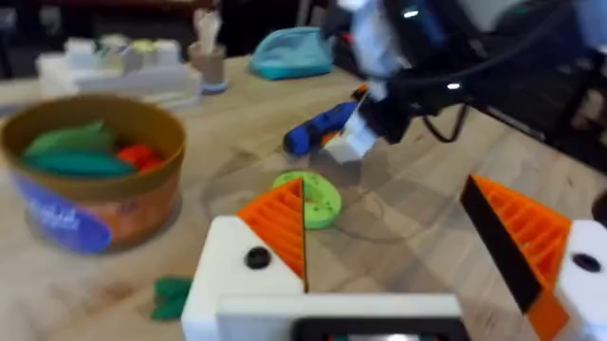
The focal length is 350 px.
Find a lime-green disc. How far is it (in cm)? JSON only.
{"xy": [323, 198], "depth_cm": 42.6}
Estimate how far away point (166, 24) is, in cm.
167.0
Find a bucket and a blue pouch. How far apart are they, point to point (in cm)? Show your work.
Bucket: at (96, 216), depth ≈ 27.0 cm
Blue pouch: at (291, 55), depth ≈ 73.1 cm
Gap across the image ≈ 31.7 cm
Depth gap = 73.1 - 27.0 = 46.1 cm
Distance = √(gap across the image² + depth gap²) = √(31.7² + 46.1²) = 55.9 cm
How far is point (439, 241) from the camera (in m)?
0.452
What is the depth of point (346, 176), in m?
0.511
